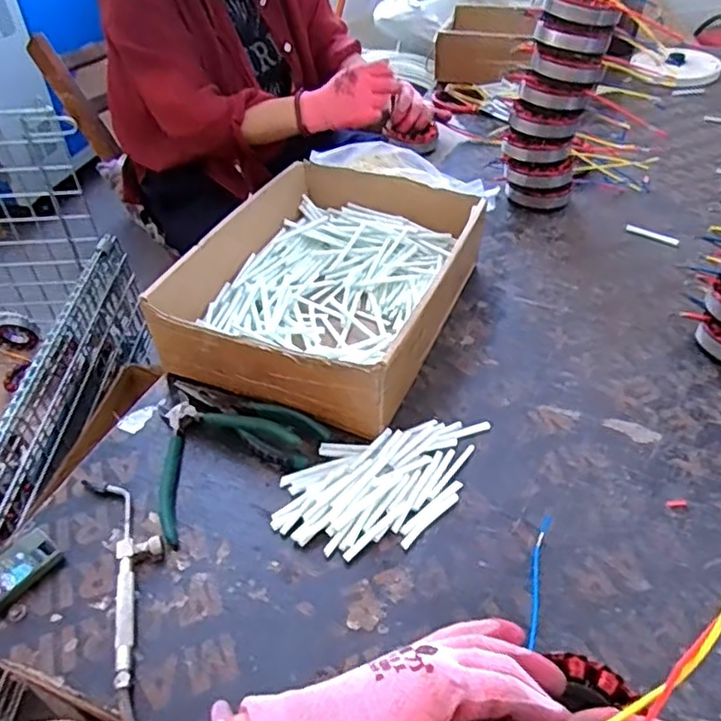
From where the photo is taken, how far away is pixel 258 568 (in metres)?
0.46

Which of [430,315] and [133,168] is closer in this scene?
[430,315]

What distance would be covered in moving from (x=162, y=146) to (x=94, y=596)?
0.79m

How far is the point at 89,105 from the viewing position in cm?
113.8

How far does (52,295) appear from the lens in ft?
4.20

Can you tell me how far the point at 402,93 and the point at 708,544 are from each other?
73.2 centimetres

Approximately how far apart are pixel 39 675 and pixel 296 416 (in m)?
0.26

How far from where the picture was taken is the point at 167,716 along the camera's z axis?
39.4cm

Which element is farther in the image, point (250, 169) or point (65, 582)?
point (250, 169)

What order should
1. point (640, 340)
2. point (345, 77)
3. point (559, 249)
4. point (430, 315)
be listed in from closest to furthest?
point (430, 315) < point (640, 340) < point (559, 249) < point (345, 77)

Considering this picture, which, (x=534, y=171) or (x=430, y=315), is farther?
(x=534, y=171)

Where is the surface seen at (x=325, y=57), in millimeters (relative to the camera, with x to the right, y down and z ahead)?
(-63, -547, 1106)

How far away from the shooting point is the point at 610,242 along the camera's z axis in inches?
30.56

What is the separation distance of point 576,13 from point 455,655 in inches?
26.40

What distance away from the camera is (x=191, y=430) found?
0.55 meters

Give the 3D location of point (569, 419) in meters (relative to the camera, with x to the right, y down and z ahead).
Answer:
(0.187, 0.052, 0.564)

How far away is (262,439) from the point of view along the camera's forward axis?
1.766 ft

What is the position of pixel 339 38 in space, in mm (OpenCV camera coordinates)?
(-38, -567, 1078)

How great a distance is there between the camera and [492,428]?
555 millimetres

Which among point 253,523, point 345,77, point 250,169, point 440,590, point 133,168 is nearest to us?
point 440,590

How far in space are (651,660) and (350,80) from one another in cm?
75.8

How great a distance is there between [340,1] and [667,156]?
51.23 inches

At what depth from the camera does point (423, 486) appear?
1.661ft
